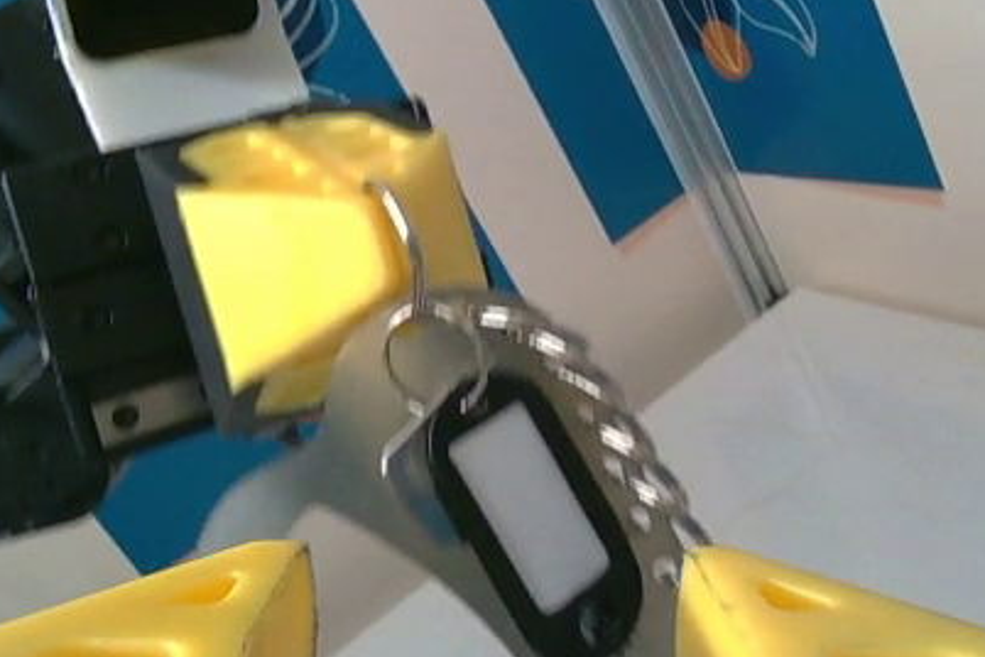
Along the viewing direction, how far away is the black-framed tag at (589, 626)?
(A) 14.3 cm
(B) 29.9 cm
A

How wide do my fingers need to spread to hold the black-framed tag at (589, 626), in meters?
0.021 m.

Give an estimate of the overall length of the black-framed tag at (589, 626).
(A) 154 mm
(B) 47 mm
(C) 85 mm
B

